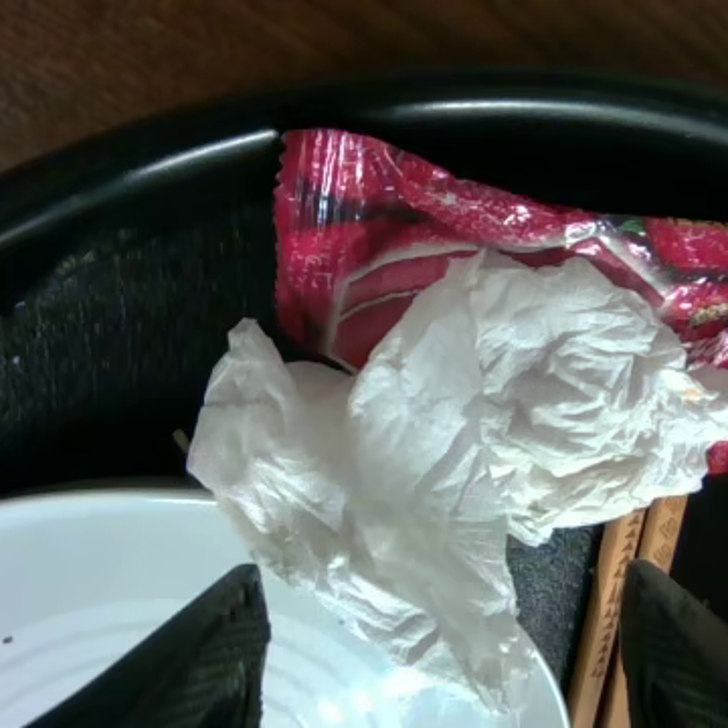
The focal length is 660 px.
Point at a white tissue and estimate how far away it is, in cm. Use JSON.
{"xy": [524, 417], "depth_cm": 11.2}
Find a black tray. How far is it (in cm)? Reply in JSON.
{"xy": [13, 332], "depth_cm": 11.0}
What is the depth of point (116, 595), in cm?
12.5
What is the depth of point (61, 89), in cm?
10.6
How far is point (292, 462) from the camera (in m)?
0.092
